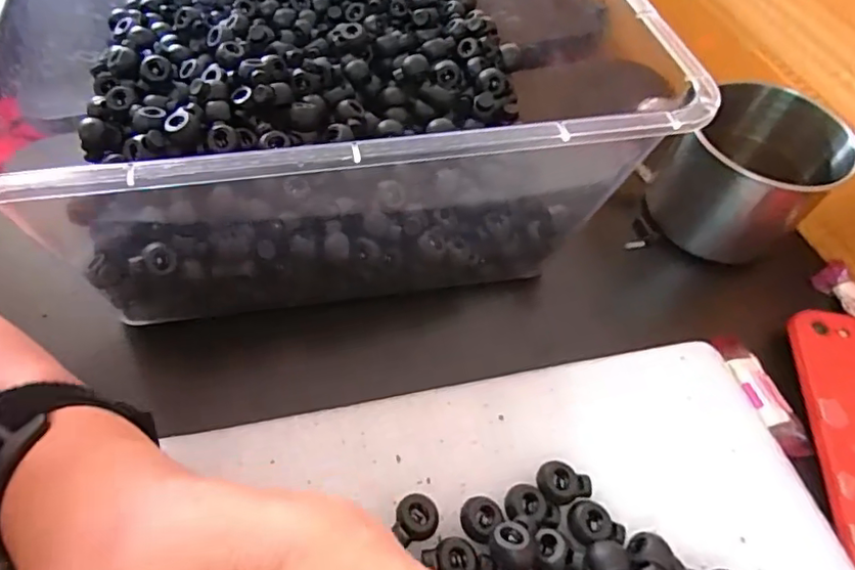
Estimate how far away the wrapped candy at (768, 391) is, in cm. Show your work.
Edge pixels: (724, 338), (806, 457)
Real size ≈ 7.4 cm
Apparent size = sqrt((806 - 724)^2 + (457 - 338)^2) = 145 px
Focal length ≈ 580 px
Depth = focal length * real size / apparent size = 580 * 7.4 / 145 = 29.6 cm
